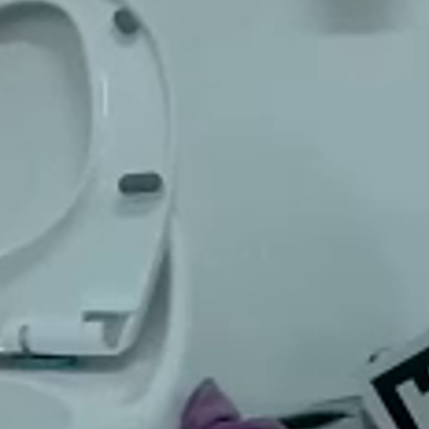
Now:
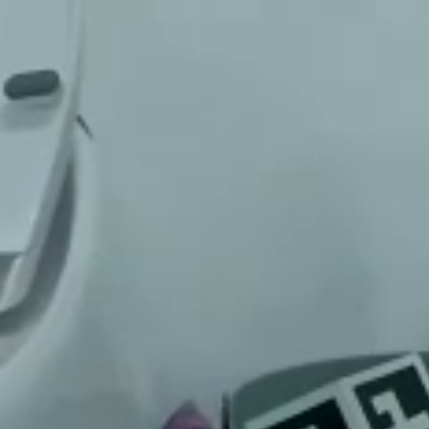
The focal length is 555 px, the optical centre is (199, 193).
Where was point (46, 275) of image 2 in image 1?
[151, 329]
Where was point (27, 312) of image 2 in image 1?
[136, 356]
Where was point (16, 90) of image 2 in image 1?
[128, 186]
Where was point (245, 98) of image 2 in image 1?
[299, 164]
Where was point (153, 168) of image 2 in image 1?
[217, 223]
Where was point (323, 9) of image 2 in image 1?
[370, 86]
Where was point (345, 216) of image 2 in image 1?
[383, 271]
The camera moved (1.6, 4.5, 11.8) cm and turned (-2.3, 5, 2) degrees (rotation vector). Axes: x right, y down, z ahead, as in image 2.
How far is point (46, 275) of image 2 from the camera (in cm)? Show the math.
Match in image 1: (151, 329)
Lens distortion: small
Corrected for the turn = (151, 329) rotated by (2.3, -5, -2) degrees = (107, 309)
Disparity in x = 107 − 46 = 61 px
Pixels from centre = 107 − 199 = -92 px
Depth = (focal length × move right − pixels from centre × move ahead) ÷ disparity = (555 × 1.6 − (-92) × 11.8) ÷ 61 = (888 − (-1085.6)) ÷ 61 = 1973.6 ÷ 61 = 32.4 cm
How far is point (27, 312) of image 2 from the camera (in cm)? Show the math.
Match in image 1: (136, 356)
Lens distortion: too large to triangulate
Estimated depth ≈ 31.4 cm
